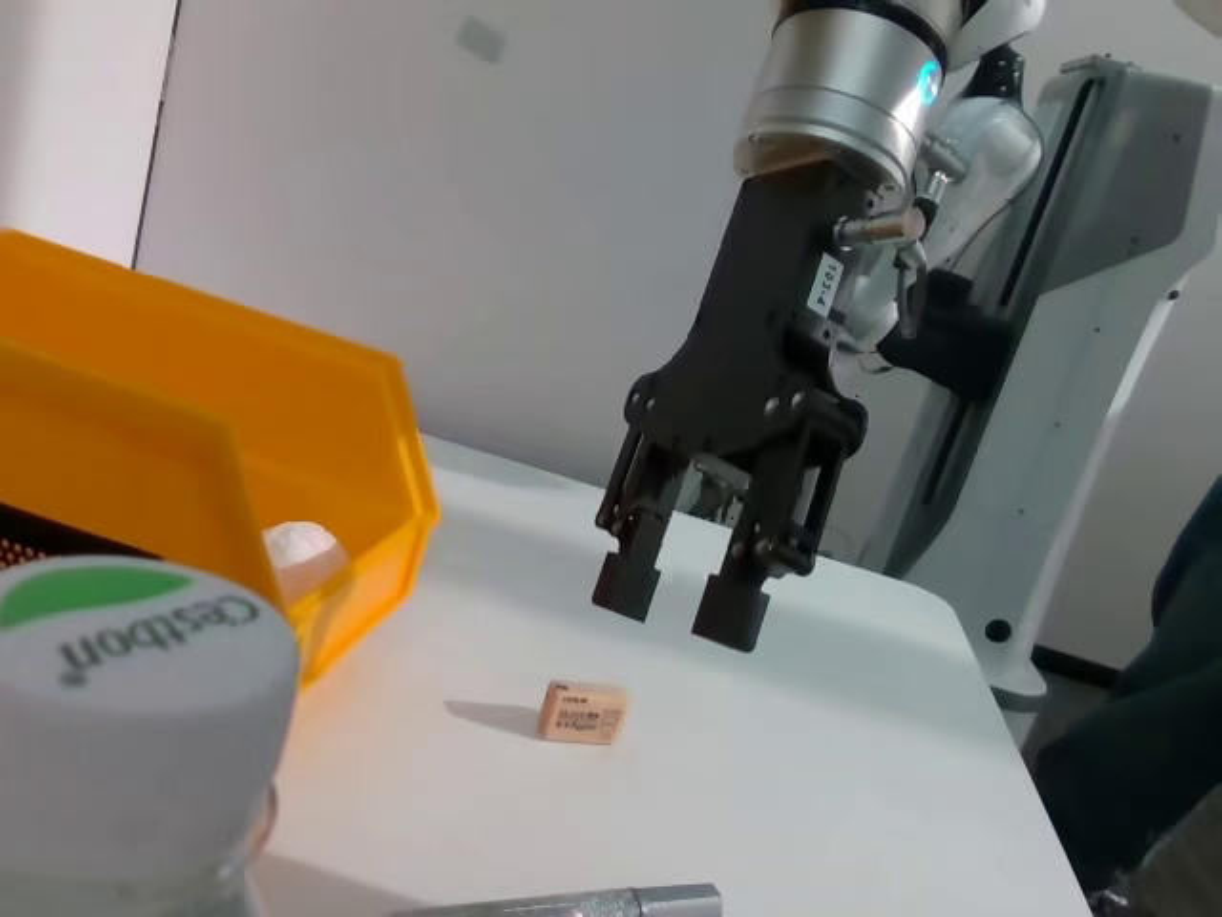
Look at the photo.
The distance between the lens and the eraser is 0.460 m.
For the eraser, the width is 0.024 m.
